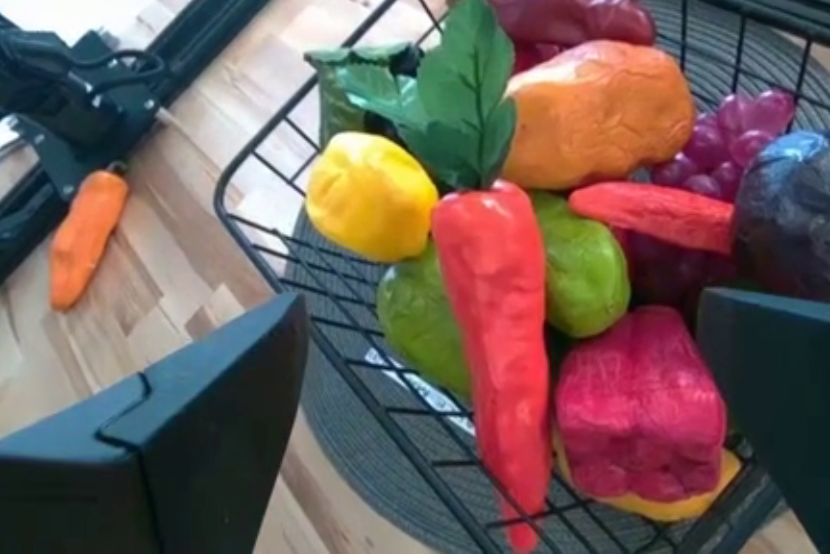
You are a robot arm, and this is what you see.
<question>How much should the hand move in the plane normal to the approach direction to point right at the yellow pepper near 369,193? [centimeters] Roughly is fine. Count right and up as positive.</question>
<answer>-4, -3</answer>
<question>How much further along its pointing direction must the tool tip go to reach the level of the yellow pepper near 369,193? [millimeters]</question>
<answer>149</answer>
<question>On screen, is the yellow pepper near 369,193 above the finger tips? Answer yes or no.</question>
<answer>Yes</answer>
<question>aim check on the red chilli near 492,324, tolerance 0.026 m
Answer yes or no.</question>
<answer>No</answer>
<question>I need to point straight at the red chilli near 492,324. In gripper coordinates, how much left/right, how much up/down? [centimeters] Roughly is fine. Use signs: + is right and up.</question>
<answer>1, -6</answer>
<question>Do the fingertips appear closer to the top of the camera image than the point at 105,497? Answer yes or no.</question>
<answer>Yes</answer>
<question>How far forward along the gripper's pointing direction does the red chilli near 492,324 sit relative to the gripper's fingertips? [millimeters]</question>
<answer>94</answer>
